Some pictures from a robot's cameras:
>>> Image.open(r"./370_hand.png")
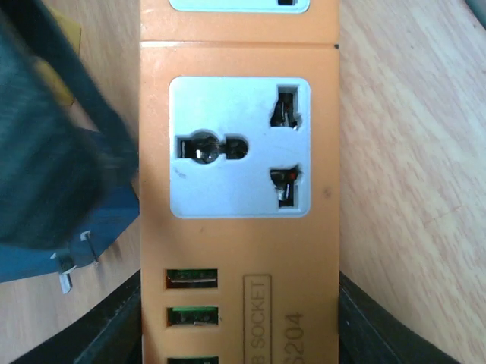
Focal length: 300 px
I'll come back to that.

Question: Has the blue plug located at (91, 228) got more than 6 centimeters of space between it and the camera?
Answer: yes

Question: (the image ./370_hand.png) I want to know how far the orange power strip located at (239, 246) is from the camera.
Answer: 7.3 centimeters

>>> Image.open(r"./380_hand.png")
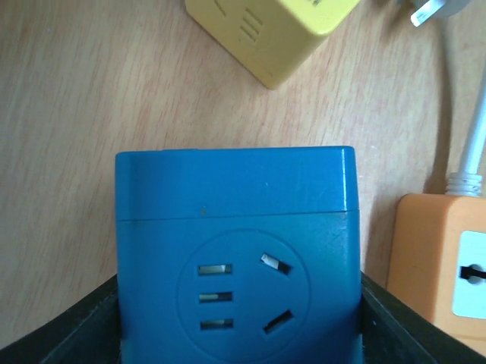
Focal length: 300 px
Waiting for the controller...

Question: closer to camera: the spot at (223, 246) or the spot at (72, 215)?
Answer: the spot at (223, 246)

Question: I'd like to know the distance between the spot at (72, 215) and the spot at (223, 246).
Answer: 9.6 centimeters

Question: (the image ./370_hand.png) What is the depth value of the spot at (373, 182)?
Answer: 10.8 centimeters

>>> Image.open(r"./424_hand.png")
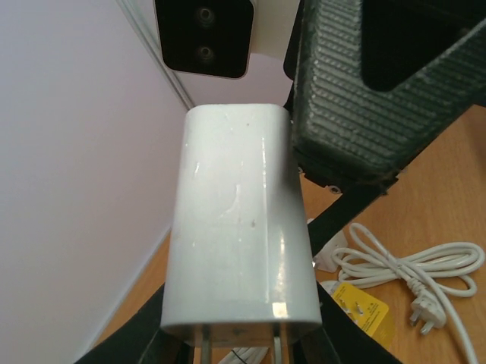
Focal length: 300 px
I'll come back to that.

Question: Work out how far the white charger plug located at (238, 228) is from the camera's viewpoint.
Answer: 6.1 centimeters

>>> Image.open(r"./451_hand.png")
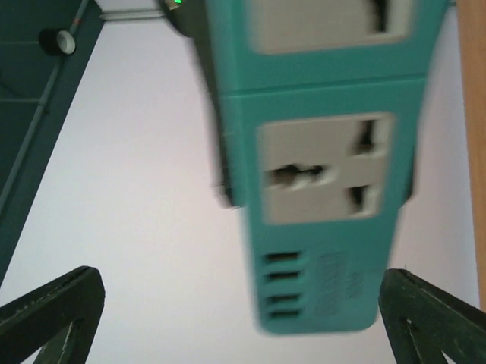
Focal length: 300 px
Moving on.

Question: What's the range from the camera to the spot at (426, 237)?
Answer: 53.7 centimeters

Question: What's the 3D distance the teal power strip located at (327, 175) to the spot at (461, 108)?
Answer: 68.7 centimeters

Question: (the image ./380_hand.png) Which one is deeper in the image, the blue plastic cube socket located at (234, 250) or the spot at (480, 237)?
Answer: the spot at (480, 237)

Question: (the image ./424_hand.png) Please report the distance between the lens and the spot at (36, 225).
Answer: 54.1 centimeters

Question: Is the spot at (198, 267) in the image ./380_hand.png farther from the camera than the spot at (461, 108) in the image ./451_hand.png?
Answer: no

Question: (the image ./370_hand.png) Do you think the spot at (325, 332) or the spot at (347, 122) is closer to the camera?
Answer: the spot at (325, 332)

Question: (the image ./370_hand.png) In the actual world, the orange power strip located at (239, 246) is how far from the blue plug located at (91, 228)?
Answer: 10.4 centimeters

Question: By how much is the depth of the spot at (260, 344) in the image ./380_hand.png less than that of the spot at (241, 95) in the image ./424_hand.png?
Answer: 76.7 centimeters

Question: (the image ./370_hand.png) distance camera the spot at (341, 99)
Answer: 11.6 centimeters

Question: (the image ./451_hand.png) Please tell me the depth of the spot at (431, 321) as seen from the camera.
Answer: 7.0 centimeters

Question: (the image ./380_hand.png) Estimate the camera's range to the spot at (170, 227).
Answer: 6.9 centimeters

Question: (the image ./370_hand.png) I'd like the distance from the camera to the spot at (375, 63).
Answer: 11.0 centimeters

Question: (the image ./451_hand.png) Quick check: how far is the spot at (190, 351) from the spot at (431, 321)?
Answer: 56.1 centimeters

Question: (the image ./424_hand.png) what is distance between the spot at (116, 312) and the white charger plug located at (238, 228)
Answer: 67.3 centimeters

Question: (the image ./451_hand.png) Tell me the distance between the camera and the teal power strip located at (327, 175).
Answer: 8.7 centimeters

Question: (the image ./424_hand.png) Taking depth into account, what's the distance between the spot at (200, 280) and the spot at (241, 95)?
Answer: 82.1 centimeters

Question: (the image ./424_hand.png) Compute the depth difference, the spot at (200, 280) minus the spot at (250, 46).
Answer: -8.1 centimeters

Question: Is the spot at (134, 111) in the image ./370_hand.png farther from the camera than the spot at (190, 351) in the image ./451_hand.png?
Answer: no

